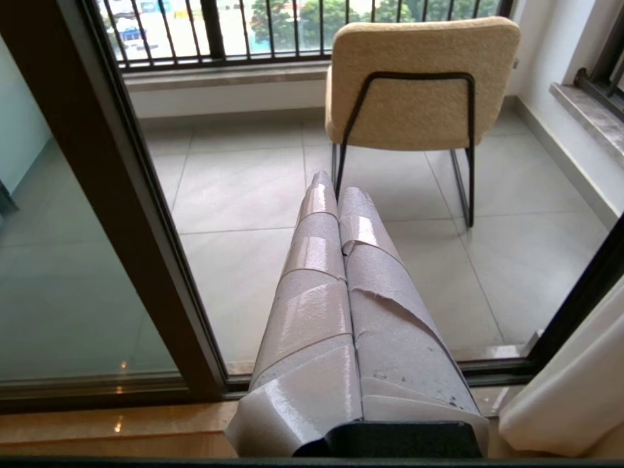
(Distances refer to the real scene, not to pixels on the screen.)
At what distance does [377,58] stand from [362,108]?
0.602ft

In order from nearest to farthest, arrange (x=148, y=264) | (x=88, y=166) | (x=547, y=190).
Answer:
(x=88, y=166) < (x=148, y=264) < (x=547, y=190)

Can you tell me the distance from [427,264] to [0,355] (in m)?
1.336

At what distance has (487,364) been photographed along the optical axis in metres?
1.261

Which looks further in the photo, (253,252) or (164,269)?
(253,252)

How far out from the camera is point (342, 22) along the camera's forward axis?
2.096 meters

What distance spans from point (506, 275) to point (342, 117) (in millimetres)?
812

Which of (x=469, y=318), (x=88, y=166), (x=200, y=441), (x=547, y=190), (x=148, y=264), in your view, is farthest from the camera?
(x=547, y=190)

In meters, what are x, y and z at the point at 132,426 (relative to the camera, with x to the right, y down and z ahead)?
(-0.493, 0.528, 1.139)

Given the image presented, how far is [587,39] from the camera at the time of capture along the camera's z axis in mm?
1803

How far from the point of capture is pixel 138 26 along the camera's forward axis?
2.032m

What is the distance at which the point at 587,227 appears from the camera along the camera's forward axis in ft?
5.607

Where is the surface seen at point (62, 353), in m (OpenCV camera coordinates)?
(-0.611, 0.293, 1.015)

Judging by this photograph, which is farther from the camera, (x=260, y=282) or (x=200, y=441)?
(x=260, y=282)

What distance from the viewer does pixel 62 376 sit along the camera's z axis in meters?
1.107

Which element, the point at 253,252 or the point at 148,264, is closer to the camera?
the point at 148,264

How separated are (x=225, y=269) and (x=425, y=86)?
3.049 ft

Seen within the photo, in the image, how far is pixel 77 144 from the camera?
1.919 ft

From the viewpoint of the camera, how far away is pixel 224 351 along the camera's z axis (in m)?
1.340

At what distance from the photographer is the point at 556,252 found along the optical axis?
1.616 m

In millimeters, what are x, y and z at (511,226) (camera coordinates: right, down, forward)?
(805, -29, 1721)

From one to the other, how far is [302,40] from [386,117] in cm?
100.0

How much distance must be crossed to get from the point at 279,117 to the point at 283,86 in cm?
17.7
